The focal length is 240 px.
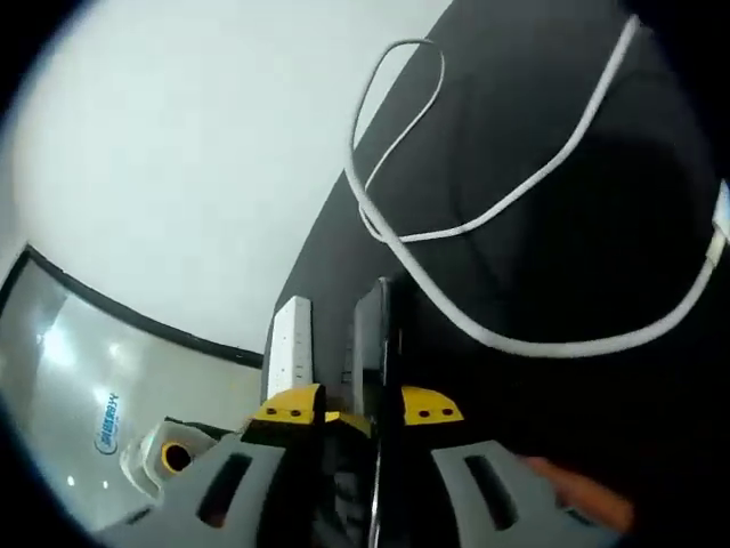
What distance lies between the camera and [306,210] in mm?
483

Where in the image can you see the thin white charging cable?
[502, 206]

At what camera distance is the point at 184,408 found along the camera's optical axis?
53.8 cm

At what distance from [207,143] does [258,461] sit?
1.664 ft

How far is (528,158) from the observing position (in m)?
0.08

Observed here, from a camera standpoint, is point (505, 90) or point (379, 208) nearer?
point (505, 90)

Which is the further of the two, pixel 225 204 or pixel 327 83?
pixel 225 204

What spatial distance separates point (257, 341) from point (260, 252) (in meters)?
0.39

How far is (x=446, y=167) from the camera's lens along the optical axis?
141mm

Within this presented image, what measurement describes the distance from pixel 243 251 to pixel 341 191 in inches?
11.84

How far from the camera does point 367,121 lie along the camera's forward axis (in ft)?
1.24

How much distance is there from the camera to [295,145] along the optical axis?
1.277 ft

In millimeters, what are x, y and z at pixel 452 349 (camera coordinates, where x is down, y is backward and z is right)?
(34, -97, 39)

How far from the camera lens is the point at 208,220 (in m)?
0.45

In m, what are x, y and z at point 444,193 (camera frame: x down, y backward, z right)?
(-0.049, -0.136, 0.049)

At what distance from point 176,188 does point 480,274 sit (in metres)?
0.57

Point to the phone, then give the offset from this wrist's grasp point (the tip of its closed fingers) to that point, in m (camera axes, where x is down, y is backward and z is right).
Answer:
(368, 331), offset (-0.022, -0.008, -0.008)

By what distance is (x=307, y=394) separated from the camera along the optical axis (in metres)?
0.10
